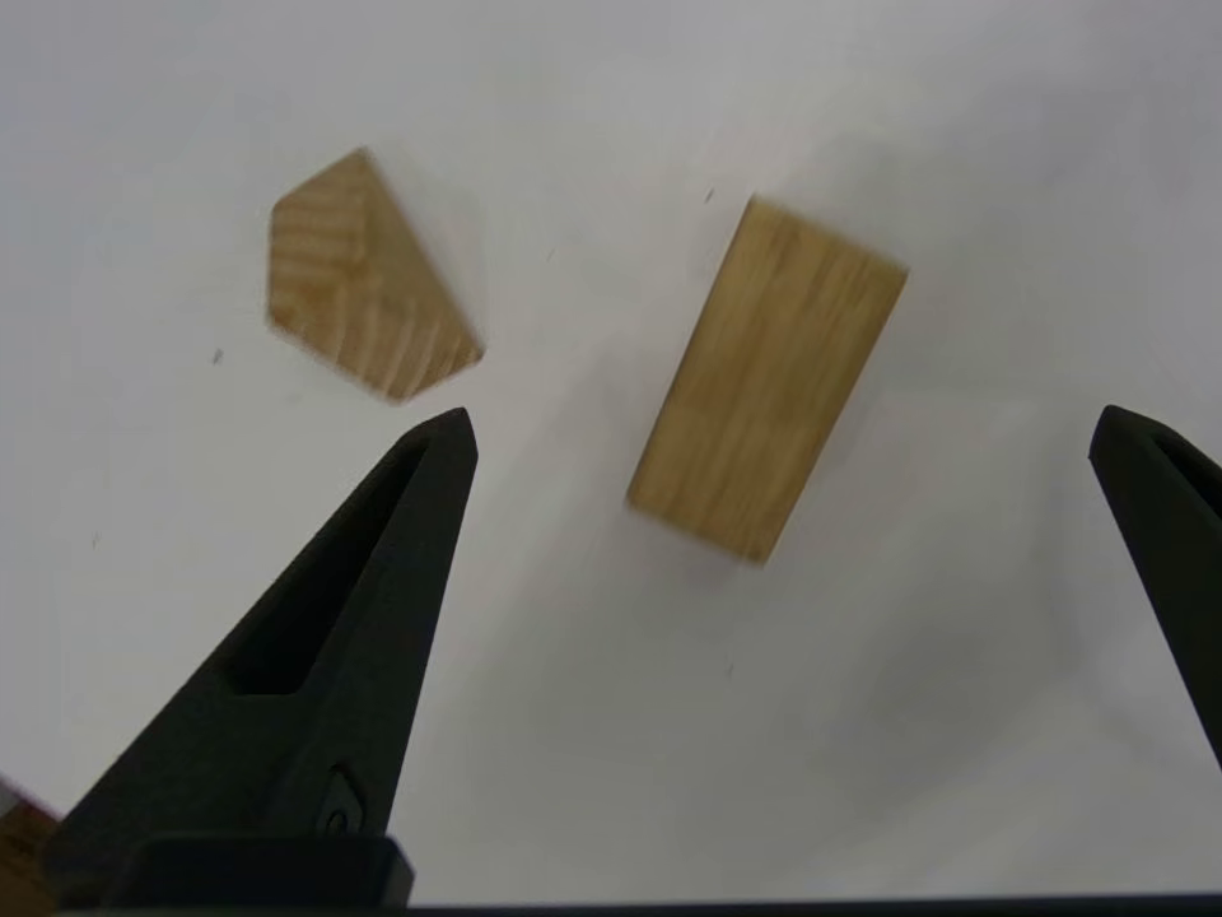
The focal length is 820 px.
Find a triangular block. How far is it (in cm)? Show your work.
Pixel: (360, 280)
Edge pixels: (291, 191), (414, 396)
Size in pixels = sqrt((414 - 291)^2 + (396 - 191)^2) = 239 px
Real size ≈ 4.7 cm
Distance = focal length * real size / size in pixels = 820 * 4.7 / 239 = 16.1 cm
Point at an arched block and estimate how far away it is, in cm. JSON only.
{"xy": [765, 377], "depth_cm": 14.1}
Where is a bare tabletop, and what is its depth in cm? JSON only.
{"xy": [1054, 191], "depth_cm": 15.5}
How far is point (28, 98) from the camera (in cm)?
16.9
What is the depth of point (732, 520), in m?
0.15
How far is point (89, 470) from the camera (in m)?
0.20
